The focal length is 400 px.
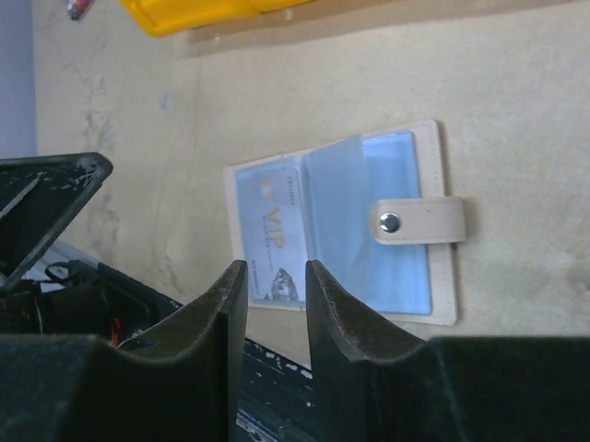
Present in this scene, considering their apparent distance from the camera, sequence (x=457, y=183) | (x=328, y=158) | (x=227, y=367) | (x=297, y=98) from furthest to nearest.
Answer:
(x=297, y=98) → (x=328, y=158) → (x=457, y=183) → (x=227, y=367)

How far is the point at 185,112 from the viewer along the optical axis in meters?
0.332

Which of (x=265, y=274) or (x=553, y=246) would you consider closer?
(x=553, y=246)

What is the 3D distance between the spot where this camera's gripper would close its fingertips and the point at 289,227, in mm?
115

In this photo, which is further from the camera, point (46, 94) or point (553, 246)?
point (46, 94)

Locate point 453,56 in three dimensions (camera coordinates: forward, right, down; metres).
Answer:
(0.194, 0.075, -0.078)

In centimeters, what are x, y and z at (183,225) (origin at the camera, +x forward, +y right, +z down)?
(34.8, -9.8, 0.4)

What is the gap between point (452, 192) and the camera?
0.656ft

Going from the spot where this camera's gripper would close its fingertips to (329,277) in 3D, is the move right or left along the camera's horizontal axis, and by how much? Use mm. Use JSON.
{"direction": "right", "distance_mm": 18}

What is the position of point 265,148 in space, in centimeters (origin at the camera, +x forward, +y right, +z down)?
(27.8, -2.0, -5.0)

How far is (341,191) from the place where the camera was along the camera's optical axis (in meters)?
0.233

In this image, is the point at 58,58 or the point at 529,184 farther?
the point at 58,58

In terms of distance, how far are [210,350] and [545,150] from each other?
168 millimetres

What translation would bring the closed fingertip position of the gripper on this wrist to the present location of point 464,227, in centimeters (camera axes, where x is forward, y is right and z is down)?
(4.2, 8.7, -1.4)

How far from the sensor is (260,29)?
27.2cm

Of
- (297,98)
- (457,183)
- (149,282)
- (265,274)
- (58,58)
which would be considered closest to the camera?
(457,183)

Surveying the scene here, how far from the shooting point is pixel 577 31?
163mm

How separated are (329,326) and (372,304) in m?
0.151

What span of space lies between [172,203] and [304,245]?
155mm

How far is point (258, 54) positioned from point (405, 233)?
6.49 inches

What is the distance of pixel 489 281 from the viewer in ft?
0.628

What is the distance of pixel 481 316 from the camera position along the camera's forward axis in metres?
0.195

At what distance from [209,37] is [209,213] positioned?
0.445 ft

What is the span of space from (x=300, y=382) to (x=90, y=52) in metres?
0.409

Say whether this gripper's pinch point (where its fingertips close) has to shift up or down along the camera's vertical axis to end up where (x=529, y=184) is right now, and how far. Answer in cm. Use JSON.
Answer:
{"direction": "up", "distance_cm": 3.4}

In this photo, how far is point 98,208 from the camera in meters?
0.455

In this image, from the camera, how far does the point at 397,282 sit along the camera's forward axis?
0.720 feet
